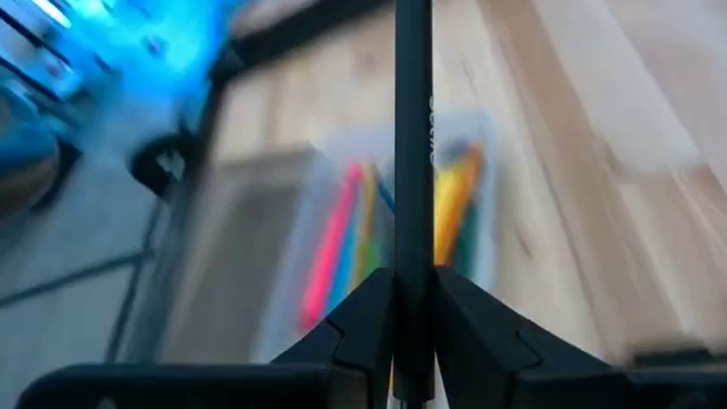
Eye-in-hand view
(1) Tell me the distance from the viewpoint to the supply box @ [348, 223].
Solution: 11.7 in.
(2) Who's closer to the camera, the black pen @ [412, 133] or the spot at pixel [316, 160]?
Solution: The black pen @ [412, 133].
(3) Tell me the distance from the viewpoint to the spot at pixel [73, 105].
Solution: 125.9 in.
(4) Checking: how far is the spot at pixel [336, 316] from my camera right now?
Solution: 3.0 in.
